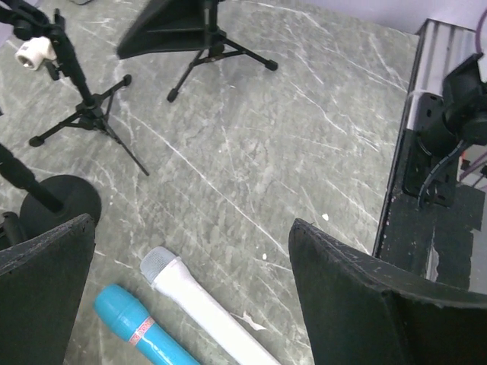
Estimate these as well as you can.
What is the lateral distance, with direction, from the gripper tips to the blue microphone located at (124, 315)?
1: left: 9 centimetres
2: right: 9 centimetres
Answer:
1
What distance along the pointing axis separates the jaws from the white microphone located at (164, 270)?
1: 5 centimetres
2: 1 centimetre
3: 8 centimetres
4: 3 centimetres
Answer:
3
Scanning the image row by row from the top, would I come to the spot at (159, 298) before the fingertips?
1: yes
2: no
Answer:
2
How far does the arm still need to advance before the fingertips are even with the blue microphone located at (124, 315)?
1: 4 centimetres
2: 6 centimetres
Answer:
1
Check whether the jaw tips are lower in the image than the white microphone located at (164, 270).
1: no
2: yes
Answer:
1
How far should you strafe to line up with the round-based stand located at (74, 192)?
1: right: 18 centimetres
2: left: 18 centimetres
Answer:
2
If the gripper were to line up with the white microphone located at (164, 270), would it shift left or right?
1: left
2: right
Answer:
1
